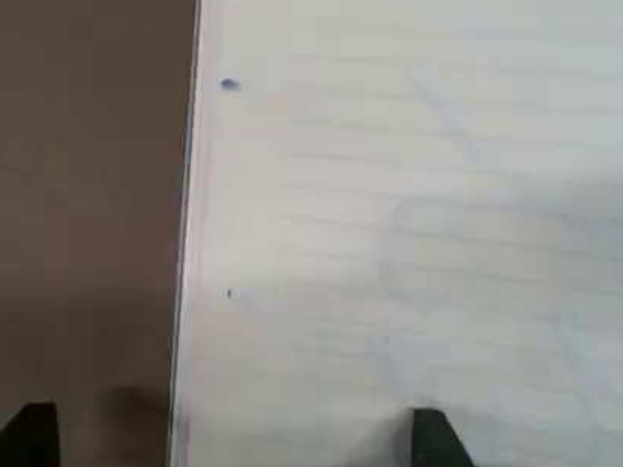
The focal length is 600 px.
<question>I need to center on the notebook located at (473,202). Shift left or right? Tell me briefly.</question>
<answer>Horizontally, the notebook located at (473,202) is offset from the gripper to the right.</answer>
